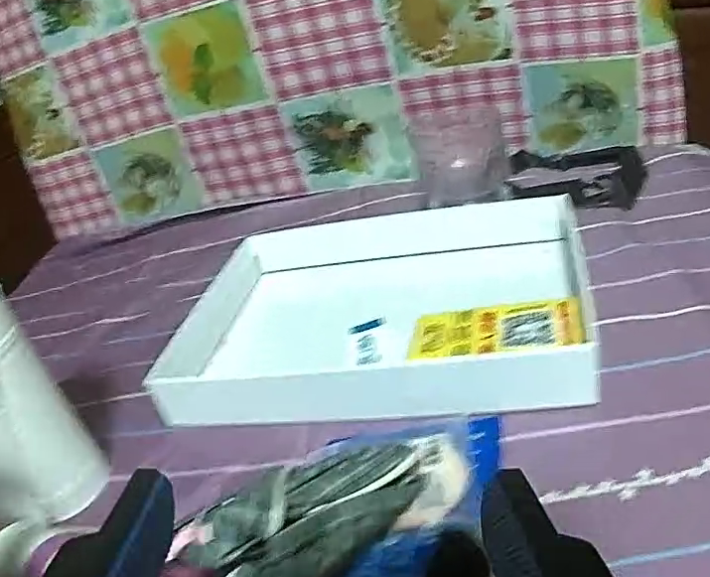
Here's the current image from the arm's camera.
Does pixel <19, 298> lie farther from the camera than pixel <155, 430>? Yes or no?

Yes

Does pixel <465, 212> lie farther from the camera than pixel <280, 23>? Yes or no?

No

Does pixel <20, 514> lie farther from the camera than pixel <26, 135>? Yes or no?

No

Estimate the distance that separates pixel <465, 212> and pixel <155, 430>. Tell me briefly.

Somewhere around 27.9cm.

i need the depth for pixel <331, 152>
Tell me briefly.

Maybe 64.7cm.

